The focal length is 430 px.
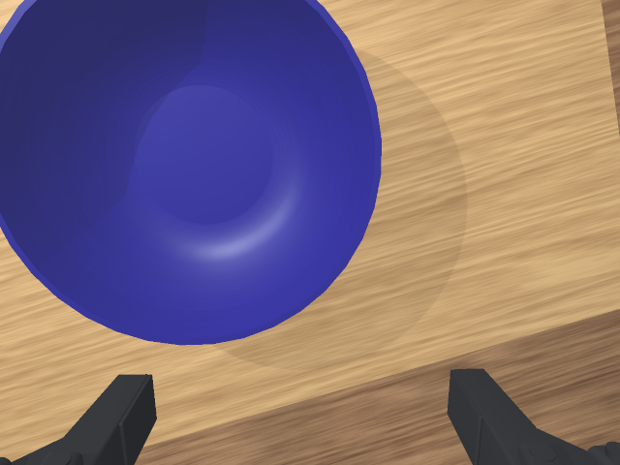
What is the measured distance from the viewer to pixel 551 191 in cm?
24.1

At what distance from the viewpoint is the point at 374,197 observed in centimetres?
18.9

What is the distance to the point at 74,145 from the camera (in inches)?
8.23

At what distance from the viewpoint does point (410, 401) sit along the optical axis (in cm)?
26.4

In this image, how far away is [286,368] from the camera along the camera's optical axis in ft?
0.84

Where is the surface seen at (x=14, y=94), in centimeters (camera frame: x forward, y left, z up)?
(18.3, 12.5, 5.8)

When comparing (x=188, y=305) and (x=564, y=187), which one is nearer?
(x=188, y=305)

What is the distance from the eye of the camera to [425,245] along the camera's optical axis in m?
0.24

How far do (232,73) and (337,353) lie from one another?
0.16 m

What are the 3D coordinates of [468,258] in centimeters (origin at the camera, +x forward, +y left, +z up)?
(24.6, -9.0, -1.5)

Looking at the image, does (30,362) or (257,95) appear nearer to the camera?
(257,95)

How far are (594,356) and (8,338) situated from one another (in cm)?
34.3

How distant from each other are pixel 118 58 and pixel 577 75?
232 mm

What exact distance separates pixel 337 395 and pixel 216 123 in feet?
0.56

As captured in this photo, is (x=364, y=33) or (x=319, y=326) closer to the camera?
(x=364, y=33)

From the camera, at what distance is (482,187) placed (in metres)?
0.24

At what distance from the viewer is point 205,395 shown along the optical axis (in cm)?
25.6

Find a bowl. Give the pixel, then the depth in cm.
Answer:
[184, 160], 22.4 cm
